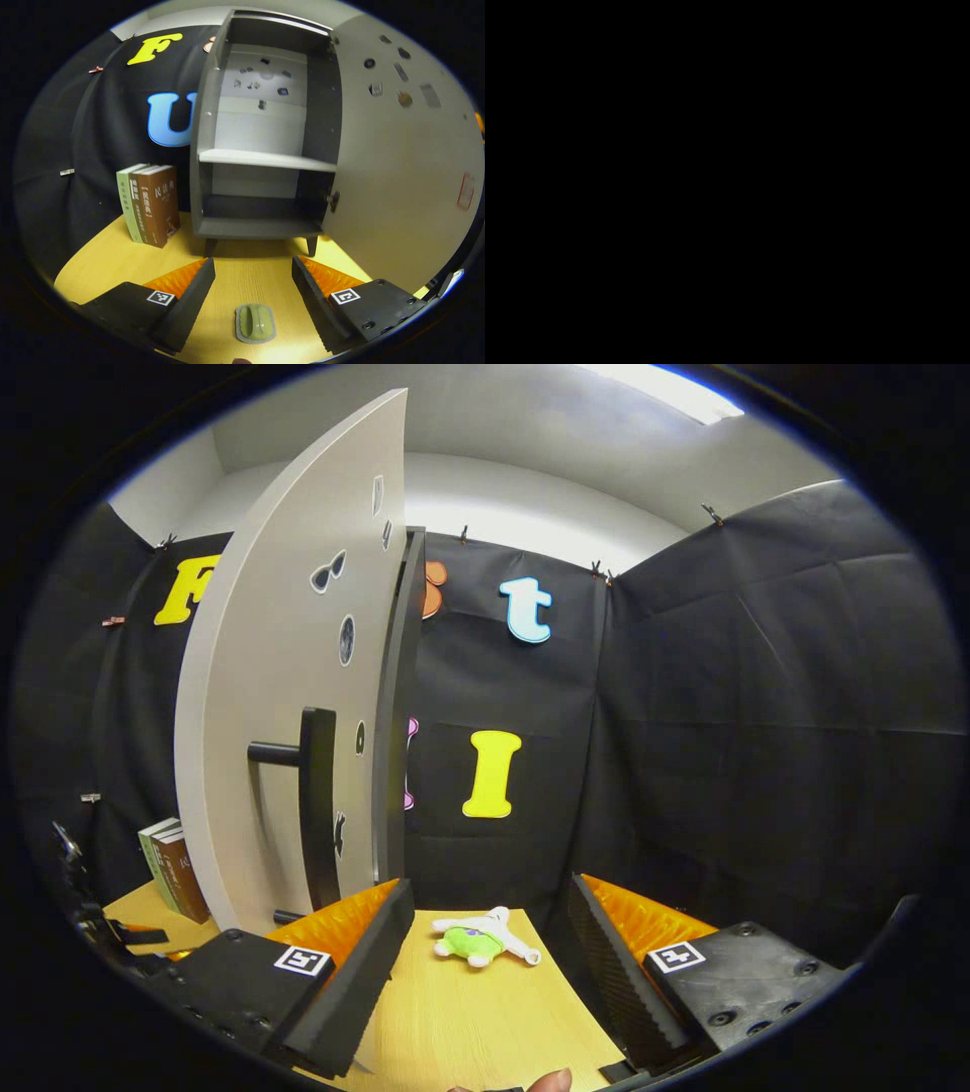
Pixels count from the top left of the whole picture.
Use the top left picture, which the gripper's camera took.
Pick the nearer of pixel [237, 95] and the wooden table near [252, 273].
The wooden table near [252, 273].

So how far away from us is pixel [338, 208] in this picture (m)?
About 0.343 m.

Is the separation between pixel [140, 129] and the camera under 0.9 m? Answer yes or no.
Yes.

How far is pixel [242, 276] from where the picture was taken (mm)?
About 360 mm.

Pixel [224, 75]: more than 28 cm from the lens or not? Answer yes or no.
Yes.

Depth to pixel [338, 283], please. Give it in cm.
About 7.9 cm.

